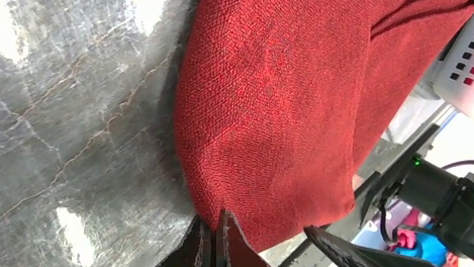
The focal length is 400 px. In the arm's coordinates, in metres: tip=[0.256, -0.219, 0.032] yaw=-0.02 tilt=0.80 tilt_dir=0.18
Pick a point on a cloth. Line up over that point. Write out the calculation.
Cloth: pixel (321, 20)
Going straight down, the gripper lands at: (168, 183)
Gap right in the picture ≈ 0.083 m
Gap up in the picture ≈ 0.047 m
Picture right, in the arm's axes = (cos(yaw), sin(yaw)) = (cos(-0.02), sin(-0.02)) = (1.000, -0.020)
Picture up, in the arm's axes = (-sin(yaw), cos(yaw)) = (0.020, 1.000)
Move = gap right × picture right + gap up × picture up = 0.083 × (1.000, -0.020) + 0.047 × (0.020, 1.000) = (0.084, 0.045) m
Goal = tip + move = (0.256, -0.219) + (0.084, 0.045) = (0.340, -0.174) m
Distance to move = √(0.084² + 0.045²) = 0.095 m
Lined up before moving (within 0.02 m)? 0.095 ≥ 0.02, so no
